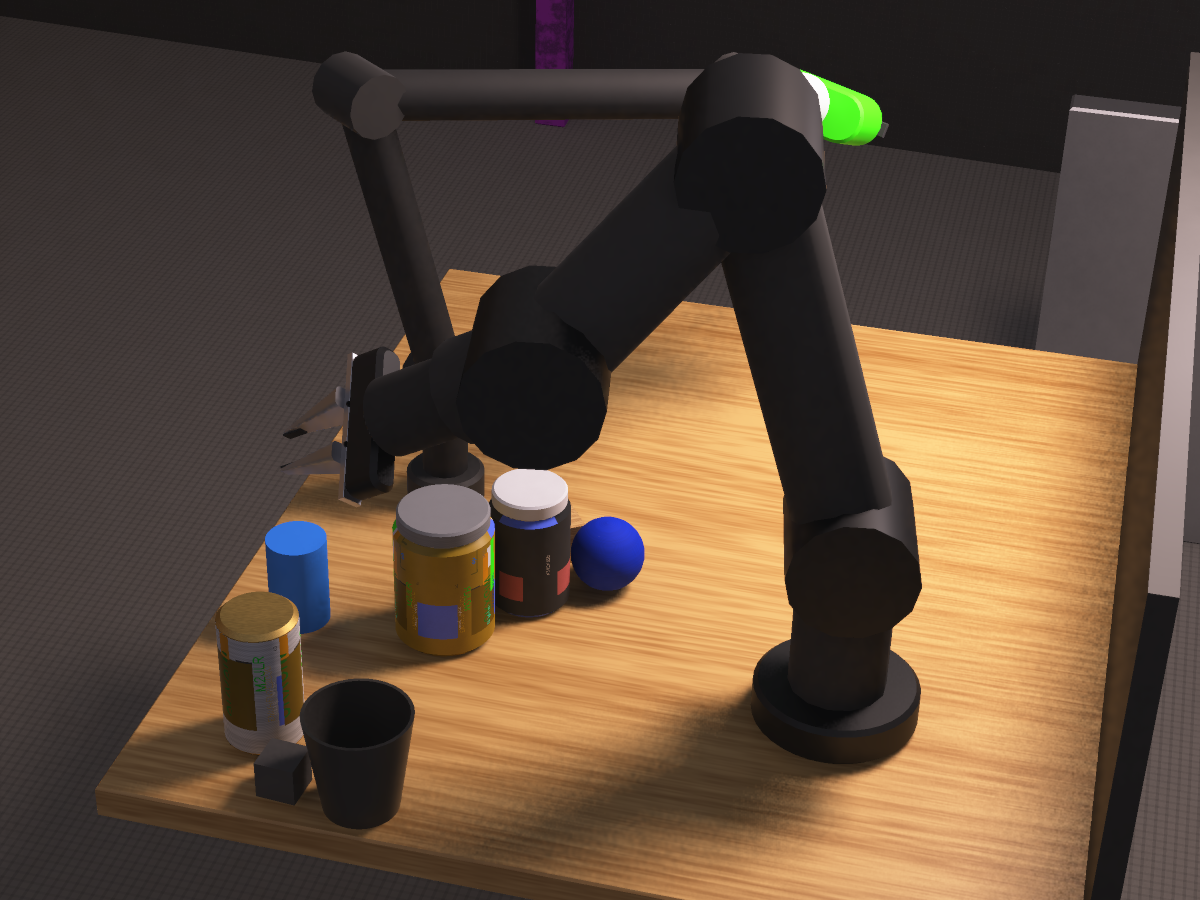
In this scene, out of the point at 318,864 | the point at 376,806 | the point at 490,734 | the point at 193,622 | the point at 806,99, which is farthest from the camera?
the point at 193,622

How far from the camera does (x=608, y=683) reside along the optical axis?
6.271 ft

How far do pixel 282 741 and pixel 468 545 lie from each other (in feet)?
0.76

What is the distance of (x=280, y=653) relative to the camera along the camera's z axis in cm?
177.0

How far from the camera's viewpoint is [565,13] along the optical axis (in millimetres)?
4685

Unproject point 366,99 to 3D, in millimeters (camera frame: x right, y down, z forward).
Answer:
(-192, -289, 1848)

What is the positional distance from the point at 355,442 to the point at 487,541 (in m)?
0.22

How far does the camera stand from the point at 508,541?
6.379 ft

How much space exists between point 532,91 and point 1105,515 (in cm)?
69.9

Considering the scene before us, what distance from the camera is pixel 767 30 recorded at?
4725 millimetres

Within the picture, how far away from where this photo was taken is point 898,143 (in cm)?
476.2

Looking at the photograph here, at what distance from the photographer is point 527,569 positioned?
6.412 ft

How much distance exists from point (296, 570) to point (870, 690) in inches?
19.66

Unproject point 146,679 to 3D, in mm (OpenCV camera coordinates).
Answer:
(-642, 325, 3176)

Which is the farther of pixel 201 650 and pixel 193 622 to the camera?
pixel 193 622

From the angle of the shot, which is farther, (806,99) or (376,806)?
(376,806)

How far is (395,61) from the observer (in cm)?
503.6
